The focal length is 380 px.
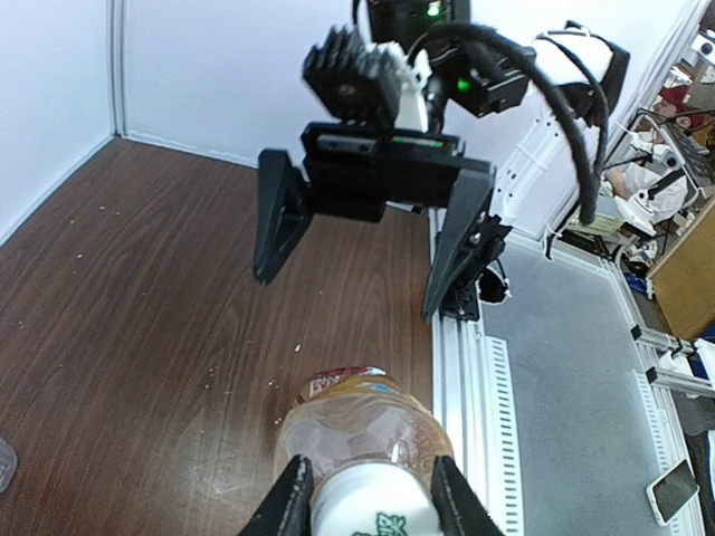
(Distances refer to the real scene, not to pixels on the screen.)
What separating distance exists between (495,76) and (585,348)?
0.573m

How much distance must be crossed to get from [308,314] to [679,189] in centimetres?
135.1

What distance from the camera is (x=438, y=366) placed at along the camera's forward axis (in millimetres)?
505

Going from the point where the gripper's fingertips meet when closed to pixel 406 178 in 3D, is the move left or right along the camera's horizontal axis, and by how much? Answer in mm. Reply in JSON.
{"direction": "right", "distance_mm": 21}

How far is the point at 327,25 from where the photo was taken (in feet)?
1.777

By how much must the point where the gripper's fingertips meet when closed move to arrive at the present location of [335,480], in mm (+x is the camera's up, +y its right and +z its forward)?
(5, -9, -12)

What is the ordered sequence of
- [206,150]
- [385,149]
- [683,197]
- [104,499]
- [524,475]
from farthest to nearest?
1. [683,197]
2. [206,150]
3. [524,475]
4. [104,499]
5. [385,149]

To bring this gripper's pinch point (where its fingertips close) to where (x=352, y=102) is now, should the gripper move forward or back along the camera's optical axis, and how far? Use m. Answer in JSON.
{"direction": "forward", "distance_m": 0.065}

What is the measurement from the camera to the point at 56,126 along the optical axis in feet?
1.588

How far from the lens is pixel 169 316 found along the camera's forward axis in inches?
17.14

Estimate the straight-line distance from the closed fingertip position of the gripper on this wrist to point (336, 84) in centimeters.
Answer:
14.5

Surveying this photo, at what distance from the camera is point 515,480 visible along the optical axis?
0.412 meters

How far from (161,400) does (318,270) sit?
0.295 m

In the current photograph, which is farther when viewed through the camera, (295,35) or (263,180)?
(295,35)

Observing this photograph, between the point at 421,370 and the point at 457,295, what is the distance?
6.11 inches

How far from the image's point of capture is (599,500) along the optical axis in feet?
1.346

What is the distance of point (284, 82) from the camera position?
620 mm

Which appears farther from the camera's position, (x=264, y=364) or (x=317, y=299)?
(x=317, y=299)

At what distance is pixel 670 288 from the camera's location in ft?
7.301

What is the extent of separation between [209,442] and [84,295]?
268 mm

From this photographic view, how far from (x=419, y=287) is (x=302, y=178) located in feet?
1.309

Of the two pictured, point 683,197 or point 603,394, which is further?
point 683,197

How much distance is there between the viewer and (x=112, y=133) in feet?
2.204

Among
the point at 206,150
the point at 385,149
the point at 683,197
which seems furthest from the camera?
the point at 683,197

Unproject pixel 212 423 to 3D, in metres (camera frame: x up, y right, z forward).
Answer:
(-0.158, -0.169, 0.367)

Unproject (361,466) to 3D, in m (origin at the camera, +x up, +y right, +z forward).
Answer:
(-0.045, -0.002, 0.083)

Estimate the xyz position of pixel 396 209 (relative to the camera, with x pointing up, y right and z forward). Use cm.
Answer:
(13.8, 5.6, 73.2)
